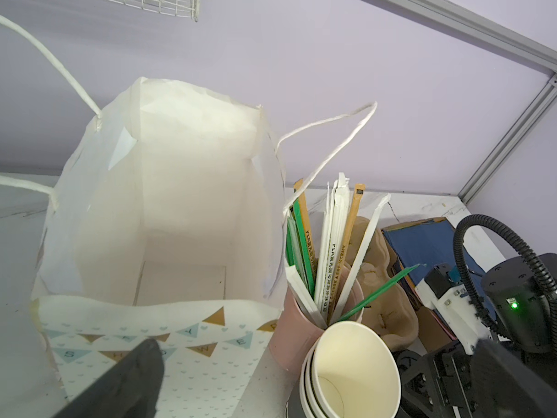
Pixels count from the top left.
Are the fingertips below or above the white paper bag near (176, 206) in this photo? below
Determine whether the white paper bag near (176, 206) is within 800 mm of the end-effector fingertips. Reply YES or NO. YES
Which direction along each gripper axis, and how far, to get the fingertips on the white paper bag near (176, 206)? 179 mm left, 106 mm down, 263 mm forward
